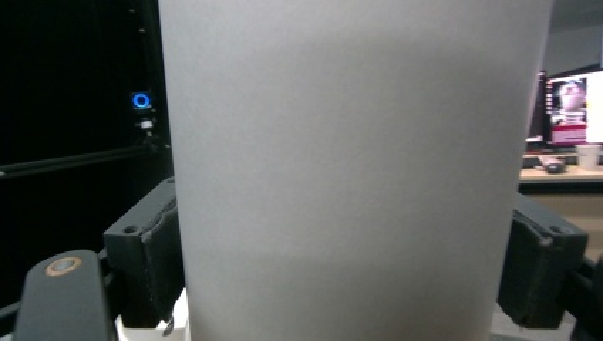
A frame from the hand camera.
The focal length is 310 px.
camera-nearest of the surface at 582,148 and the surface at 420,175 - the surface at 420,175
distance camera to the surface at 50,237 - 39.7 inches
depth at the surface at 312,122 - 1.7 inches
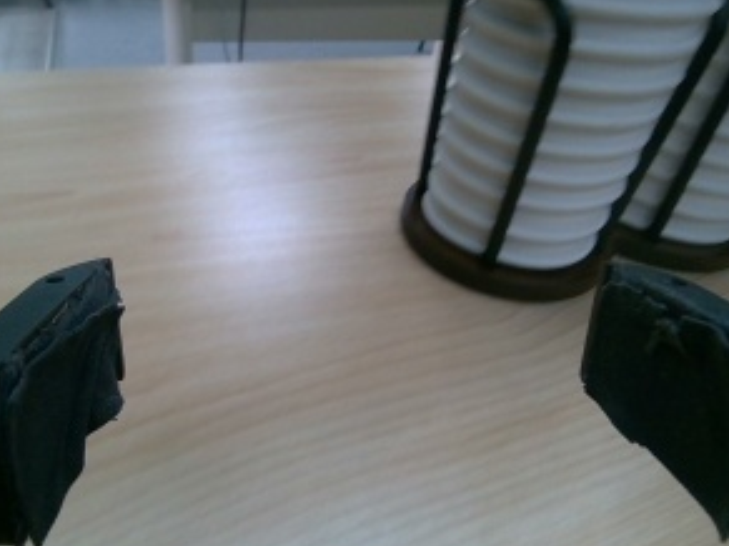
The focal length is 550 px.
camera-nearest of the surface at 592,23 and the surface at 151,133 - the surface at 592,23
distance camera to the surface at 725,221 - 11.7 inches
depth at the surface at 504,126 - 9.1 inches
